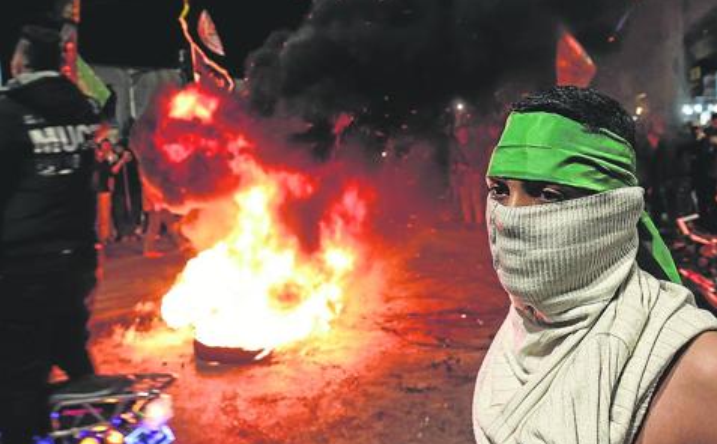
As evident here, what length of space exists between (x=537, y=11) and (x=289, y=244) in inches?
234

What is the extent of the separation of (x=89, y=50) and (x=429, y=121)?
15360mm

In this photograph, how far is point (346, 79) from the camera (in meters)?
12.5

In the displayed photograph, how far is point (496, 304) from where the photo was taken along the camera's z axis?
810 cm

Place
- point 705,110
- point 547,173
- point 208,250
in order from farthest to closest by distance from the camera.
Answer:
1. point 705,110
2. point 208,250
3. point 547,173

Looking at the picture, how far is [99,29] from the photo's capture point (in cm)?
2434

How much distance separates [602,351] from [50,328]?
259 centimetres

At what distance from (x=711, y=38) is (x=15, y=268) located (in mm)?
26823

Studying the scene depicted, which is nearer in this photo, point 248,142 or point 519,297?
point 519,297

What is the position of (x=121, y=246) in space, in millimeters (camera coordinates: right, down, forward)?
(-4749, 481, 13365)

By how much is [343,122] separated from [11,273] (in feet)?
31.6

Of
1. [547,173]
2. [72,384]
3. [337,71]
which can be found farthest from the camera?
[337,71]

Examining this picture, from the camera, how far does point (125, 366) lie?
623cm

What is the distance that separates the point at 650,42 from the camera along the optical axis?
747 inches

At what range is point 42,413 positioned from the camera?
3.09 metres

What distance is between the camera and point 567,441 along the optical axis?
4.16 ft

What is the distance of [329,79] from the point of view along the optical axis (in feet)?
40.2

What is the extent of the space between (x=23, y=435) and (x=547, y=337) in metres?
2.58

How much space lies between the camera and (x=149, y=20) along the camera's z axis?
24.7m

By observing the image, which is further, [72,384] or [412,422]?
[412,422]

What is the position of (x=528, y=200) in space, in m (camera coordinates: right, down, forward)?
(0.35, -0.04, 1.43)

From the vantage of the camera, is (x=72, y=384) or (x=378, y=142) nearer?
(x=72, y=384)

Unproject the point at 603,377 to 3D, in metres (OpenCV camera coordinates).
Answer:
(0.45, 0.28, 1.27)
